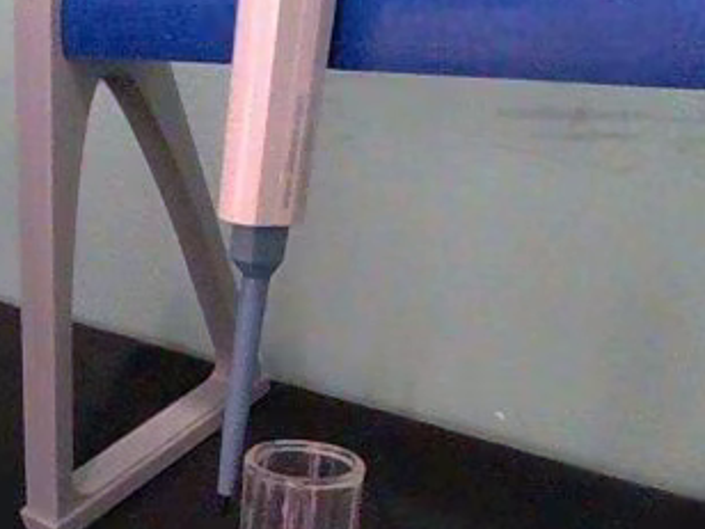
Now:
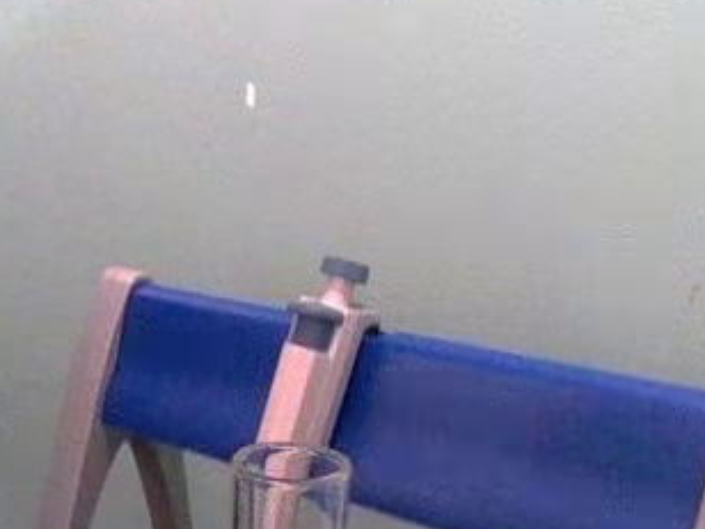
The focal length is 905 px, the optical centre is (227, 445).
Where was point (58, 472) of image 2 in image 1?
[27, 131]
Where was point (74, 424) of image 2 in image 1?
[33, 65]
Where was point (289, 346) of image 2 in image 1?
out of view
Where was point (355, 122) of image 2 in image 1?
out of view
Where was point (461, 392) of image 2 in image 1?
out of view
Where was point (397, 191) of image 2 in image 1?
out of view
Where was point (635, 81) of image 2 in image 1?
out of view
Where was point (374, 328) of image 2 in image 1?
out of view
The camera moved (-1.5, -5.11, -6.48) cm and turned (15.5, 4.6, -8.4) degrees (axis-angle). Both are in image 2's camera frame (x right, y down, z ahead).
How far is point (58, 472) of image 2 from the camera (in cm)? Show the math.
Match in image 1: (27, 131)
Lens distortion: small
With the camera's turn undone = (27, 131) rotated by (-15.5, -4.6, 8.4) degrees = (-8, 354)
Shift in y = 354 - 472 = -118 px
Pixels from centre = 354 - 445 = -91 px
Depth = (focal length * move down - pixels from centre * move ahead) / shift = (905 * (-5.11) - (-91) * (-6.48)) / (-118) = (-4624.55 - 589.68) / (-118) = -5214.23 / (-118) = 44.2 cm
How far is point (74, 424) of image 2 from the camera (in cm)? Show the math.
Match in image 1: (33, 65)
Lens distortion: small
With the camera's turn undone = (33, 65) rotated by (-15.5, -4.6, 8.4) degrees = (11, 297)
Shift in y = 297 - 424 = -127 px
Pixels from centre = 297 - 445 = -148 px
Depth = (focal length * move down - pixels from centre * move ahead) / shift = (905 * (-5.11) - (-148) * (-6.48)) / (-127) = (-4624.55 - 959.04) / (-127) = -5583.59 / (-127) = 44.0 cm
